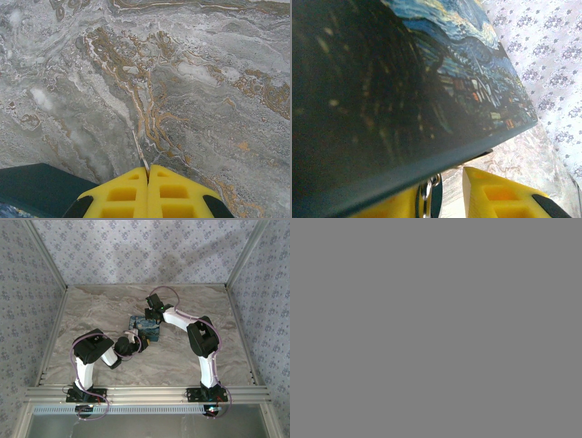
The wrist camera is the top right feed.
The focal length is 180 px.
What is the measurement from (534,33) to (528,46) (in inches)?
1.78

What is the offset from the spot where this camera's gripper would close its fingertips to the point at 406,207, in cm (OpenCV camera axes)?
(-1.2, -0.2, -3.4)

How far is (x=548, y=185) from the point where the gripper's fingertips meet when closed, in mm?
323

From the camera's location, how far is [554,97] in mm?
576

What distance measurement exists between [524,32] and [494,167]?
1.905 ft

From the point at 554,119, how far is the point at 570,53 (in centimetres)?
20.9

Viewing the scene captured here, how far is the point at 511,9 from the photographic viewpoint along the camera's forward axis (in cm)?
63.3

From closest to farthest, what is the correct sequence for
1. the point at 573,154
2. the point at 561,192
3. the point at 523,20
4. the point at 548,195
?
the point at 548,195 < the point at 561,192 < the point at 573,154 < the point at 523,20

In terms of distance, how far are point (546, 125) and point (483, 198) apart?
639 mm

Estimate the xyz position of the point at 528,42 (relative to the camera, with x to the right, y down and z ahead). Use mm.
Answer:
(309, -230, 609)

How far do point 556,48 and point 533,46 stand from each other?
69mm

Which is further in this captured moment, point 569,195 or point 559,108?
point 559,108

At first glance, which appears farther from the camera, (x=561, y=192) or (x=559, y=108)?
(x=559, y=108)

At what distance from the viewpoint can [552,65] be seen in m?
0.574

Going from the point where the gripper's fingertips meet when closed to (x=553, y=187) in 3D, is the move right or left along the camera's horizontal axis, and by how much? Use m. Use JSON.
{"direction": "right", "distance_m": 0.223}

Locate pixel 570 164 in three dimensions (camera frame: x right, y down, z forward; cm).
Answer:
(42.0, 17.6, 56.5)

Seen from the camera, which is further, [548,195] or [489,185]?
[548,195]

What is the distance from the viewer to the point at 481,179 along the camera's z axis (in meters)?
0.074

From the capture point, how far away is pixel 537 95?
0.605m

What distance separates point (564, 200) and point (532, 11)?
0.570 meters

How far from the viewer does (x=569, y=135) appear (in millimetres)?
561

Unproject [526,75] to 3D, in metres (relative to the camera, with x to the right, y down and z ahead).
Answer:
(0.307, -0.120, 0.621)

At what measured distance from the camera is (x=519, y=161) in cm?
26.8

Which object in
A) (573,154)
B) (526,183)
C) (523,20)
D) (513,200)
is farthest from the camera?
(523,20)

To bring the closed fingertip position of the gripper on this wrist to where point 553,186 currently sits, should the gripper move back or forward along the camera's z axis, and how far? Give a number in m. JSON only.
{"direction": "forward", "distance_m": 0.252}

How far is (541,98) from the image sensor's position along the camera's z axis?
0.599m

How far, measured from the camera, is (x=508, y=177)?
0.711 ft
